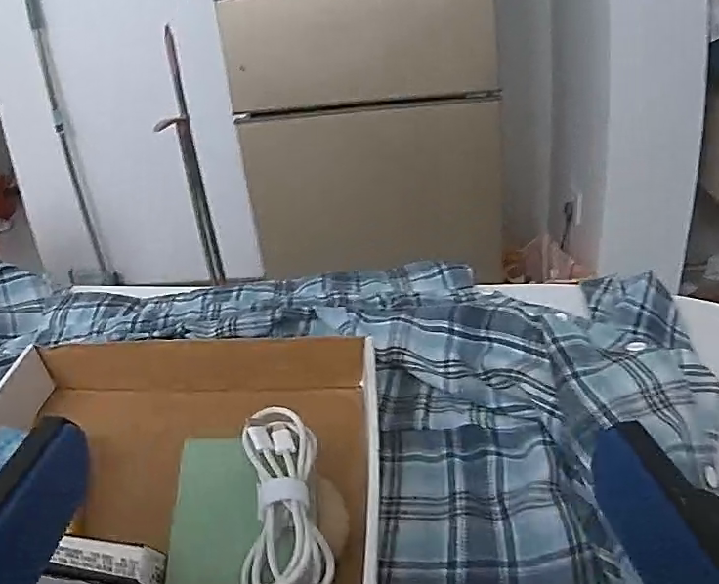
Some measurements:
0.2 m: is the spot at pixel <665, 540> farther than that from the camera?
no
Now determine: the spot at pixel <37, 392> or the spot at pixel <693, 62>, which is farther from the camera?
the spot at pixel <693, 62>
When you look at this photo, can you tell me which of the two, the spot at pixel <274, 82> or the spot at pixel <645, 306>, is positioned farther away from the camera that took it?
the spot at pixel <274, 82>
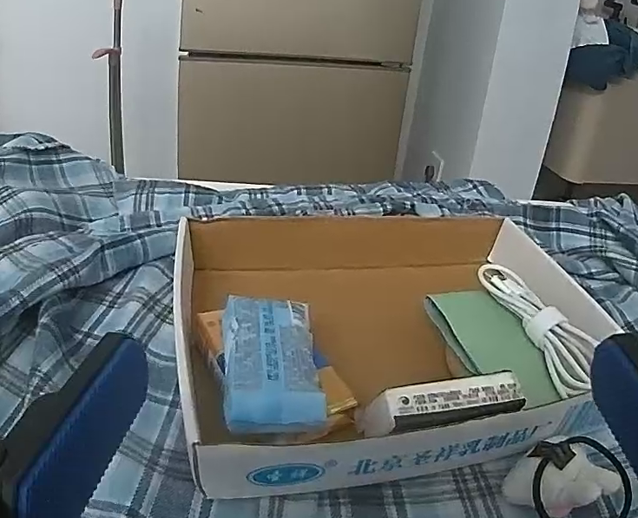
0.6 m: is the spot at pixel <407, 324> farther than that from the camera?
no
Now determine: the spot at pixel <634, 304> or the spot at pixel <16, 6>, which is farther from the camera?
the spot at pixel <16, 6>
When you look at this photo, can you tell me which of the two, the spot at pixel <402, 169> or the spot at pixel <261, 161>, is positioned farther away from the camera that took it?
the spot at pixel <402, 169>
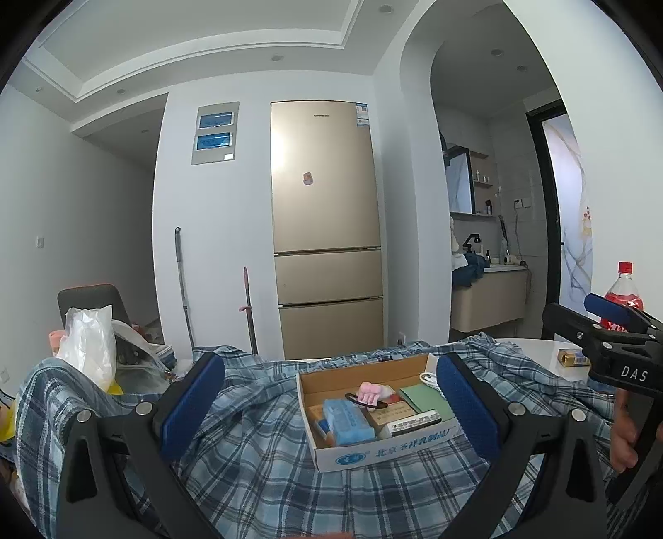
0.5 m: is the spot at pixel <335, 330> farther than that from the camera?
yes
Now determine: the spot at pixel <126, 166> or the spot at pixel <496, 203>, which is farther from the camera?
the spot at pixel <126, 166>
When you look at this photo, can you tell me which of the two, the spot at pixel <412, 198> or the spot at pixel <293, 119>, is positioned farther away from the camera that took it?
the spot at pixel <412, 198>
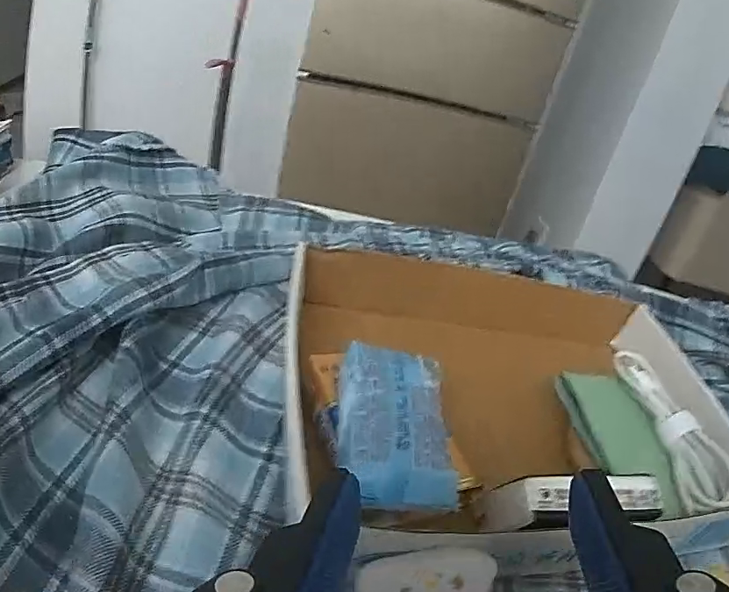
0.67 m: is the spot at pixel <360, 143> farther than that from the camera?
yes
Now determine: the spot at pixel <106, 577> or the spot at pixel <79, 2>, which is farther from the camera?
the spot at pixel <79, 2>
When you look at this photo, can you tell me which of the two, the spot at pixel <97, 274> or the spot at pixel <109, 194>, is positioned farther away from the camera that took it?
the spot at pixel <109, 194>
